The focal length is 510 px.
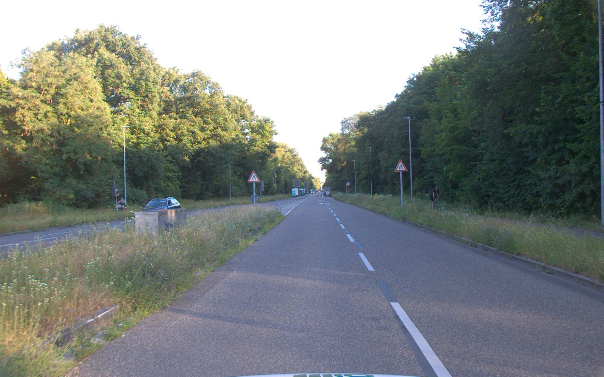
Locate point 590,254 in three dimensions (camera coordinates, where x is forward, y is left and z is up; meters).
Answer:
(9.25, -5.17, -1.19)

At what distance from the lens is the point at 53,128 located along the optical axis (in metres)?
45.1

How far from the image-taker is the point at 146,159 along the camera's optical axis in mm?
58583

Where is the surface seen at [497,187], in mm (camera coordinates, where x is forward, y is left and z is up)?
(28142, -10536, -79)

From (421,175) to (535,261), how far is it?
41698 mm

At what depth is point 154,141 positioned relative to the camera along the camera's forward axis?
6151 centimetres

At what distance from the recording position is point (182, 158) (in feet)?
217

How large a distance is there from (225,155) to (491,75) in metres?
54.9

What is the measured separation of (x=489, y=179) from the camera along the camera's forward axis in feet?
89.7

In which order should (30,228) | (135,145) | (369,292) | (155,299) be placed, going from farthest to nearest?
1. (135,145)
2. (30,228)
3. (369,292)
4. (155,299)

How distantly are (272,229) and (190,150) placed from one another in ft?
178

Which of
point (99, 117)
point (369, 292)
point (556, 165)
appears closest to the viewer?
point (369, 292)

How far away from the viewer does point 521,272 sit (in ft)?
32.6

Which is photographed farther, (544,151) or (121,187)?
(121,187)

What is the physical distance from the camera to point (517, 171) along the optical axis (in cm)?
2607

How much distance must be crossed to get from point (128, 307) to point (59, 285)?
1155 mm

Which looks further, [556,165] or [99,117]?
[99,117]

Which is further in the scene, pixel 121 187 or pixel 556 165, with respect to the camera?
pixel 121 187

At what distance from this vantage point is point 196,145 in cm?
7527

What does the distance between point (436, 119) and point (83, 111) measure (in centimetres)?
3115

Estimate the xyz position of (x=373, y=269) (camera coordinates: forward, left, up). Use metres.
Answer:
(10.22, -1.33, -1.62)

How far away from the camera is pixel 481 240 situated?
15002 mm

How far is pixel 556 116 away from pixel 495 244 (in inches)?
406
